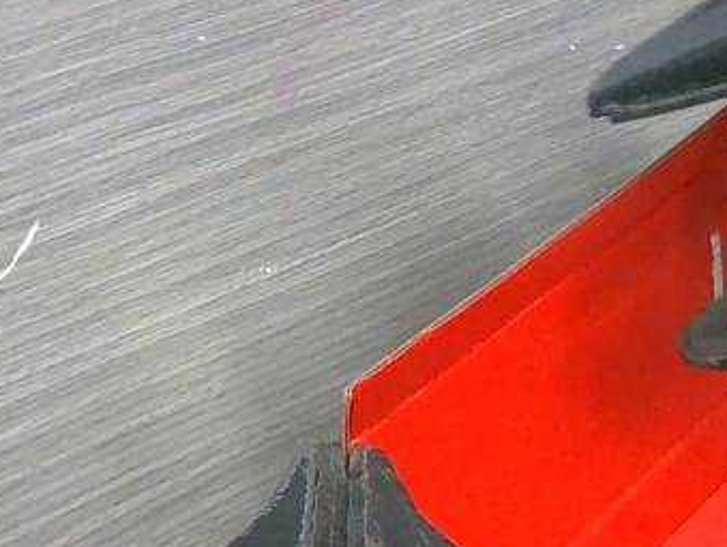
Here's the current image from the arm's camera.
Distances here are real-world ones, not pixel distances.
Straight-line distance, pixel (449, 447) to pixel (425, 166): 0.168 m.
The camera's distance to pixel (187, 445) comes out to 0.264 m.
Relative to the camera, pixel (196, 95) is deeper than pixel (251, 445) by 0.061 m.
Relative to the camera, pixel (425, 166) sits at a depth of 0.326 m.
